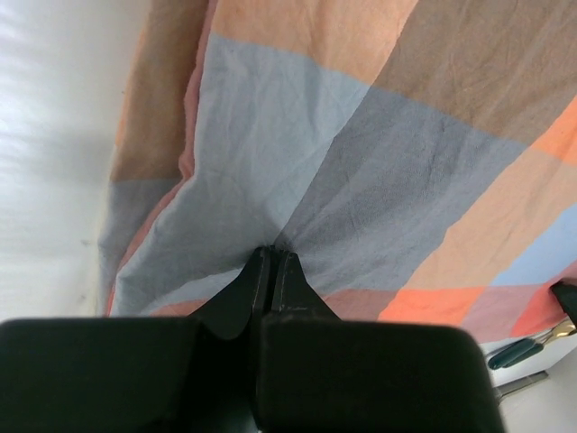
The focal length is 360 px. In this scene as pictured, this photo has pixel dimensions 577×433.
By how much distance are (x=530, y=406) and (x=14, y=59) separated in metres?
1.018

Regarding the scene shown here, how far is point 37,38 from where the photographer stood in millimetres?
76

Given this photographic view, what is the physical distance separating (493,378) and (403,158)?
0.536 meters

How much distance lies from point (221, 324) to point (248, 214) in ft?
0.192

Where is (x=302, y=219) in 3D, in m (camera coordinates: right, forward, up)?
(0.006, 0.141, 0.000)

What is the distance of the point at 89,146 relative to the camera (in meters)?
0.095

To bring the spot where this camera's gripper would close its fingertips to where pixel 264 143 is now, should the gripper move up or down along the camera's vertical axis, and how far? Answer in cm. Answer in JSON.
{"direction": "up", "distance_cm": 4.1}

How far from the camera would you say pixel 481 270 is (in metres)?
0.250

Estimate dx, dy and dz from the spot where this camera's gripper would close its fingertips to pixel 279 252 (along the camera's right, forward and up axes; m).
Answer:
(0.002, -0.006, 0.004)

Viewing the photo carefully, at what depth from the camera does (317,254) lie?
0.505 ft

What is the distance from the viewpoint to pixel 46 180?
0.096m

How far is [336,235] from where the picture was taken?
0.498ft

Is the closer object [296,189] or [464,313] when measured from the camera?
[296,189]

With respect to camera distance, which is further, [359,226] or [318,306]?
[359,226]

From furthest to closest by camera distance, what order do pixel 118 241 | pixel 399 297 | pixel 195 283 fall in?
1. pixel 399 297
2. pixel 195 283
3. pixel 118 241

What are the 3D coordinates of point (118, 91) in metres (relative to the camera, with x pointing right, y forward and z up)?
(-0.043, 0.089, 0.032)

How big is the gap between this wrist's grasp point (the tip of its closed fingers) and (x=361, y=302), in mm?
83

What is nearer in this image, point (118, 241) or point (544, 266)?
point (118, 241)

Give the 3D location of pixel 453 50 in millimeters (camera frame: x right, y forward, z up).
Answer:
(59, 125, 60)

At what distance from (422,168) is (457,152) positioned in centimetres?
2.0

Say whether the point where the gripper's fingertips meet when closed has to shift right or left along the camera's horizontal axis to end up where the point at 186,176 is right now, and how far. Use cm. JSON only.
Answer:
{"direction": "left", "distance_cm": 2.6}

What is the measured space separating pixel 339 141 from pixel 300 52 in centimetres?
3.6

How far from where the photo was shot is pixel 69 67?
3.21 inches

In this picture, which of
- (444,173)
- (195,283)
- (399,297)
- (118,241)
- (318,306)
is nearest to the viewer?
(318,306)

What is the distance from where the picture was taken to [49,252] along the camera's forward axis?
11.0cm

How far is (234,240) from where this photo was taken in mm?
130

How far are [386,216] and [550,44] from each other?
94 millimetres
